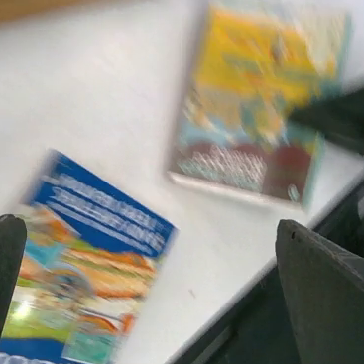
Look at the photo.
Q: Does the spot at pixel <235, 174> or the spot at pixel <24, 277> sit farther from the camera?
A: the spot at pixel <235, 174>
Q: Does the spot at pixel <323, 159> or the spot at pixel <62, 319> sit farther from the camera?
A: the spot at pixel <323, 159>
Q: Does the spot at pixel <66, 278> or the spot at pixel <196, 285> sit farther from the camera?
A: the spot at pixel <196, 285>
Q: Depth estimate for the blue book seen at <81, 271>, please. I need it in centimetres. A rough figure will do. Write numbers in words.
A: thirty-four centimetres
